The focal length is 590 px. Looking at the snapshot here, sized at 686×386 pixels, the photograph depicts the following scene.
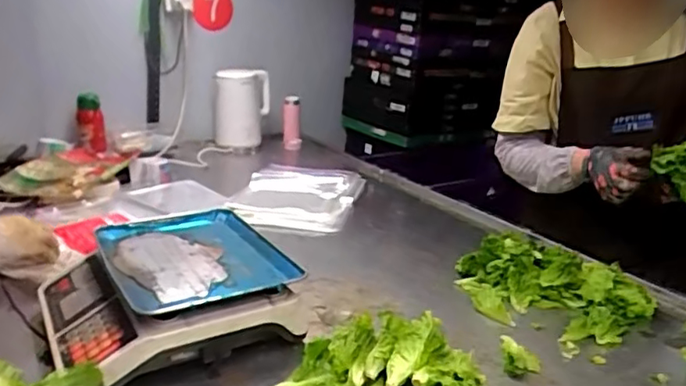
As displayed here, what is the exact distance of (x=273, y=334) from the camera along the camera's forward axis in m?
0.85

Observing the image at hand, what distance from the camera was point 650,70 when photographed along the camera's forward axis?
2.988 feet

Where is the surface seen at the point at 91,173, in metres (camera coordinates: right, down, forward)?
(-0.666, -0.053, 1.547)

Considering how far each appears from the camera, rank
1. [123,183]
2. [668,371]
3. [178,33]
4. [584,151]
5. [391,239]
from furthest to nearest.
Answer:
1. [178,33]
2. [123,183]
3. [391,239]
4. [584,151]
5. [668,371]

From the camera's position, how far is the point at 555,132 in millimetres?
1104

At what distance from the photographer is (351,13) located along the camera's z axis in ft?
9.23

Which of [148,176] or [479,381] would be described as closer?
[479,381]

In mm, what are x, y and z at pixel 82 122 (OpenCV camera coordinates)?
(-810, -220, 1820)

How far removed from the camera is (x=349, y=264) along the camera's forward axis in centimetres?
119.7

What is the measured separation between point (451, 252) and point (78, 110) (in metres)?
1.26

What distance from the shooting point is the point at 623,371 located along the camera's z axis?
32.18 inches

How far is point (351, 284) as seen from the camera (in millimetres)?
1069

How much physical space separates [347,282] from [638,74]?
23.60 inches

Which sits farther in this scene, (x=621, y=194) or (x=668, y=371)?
(x=621, y=194)

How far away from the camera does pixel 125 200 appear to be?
1.50 m

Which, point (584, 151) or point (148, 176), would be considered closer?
point (584, 151)

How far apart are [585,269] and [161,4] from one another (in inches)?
63.89

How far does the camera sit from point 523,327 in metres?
0.93

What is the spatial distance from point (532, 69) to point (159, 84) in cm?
142.0

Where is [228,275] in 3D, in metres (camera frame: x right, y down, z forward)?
(-0.167, 0.120, 0.856)

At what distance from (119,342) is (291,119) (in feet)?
4.98

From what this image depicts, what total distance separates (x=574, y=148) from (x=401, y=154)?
1108 millimetres

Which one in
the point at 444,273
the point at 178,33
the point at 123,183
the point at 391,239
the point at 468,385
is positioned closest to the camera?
the point at 468,385
